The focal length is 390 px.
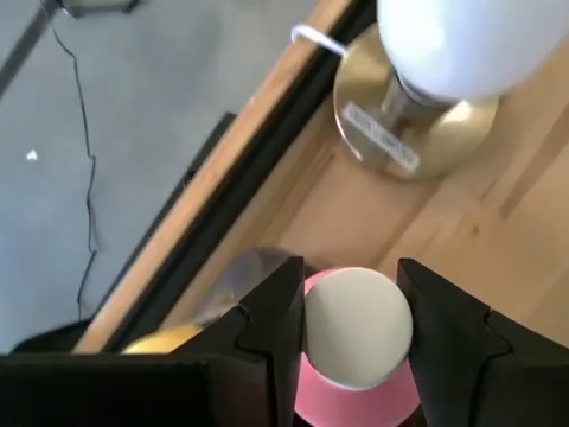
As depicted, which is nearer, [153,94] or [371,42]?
[371,42]

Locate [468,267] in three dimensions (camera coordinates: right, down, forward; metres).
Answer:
(0.114, 0.033, 0.228)

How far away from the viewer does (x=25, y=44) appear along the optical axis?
4.828ft

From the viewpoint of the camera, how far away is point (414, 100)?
172mm

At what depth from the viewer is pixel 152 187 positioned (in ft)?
4.166

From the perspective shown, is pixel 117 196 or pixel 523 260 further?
pixel 117 196

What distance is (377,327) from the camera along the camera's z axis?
0.285 feet

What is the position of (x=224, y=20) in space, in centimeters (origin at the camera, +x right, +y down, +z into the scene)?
(-18.7, -60.8, 123.0)

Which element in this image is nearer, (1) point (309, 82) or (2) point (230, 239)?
(1) point (309, 82)

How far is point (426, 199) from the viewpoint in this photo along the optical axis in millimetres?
238

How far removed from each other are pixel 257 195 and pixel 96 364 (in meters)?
0.236

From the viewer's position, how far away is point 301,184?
262 millimetres

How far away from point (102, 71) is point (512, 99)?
142.4 centimetres

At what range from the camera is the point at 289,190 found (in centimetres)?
26.4

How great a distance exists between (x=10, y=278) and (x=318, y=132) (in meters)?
1.558

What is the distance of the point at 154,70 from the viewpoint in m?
1.297

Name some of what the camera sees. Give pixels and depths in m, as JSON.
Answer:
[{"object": "white cap", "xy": [350, 326], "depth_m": 0.088}]

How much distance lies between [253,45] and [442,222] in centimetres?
110.7
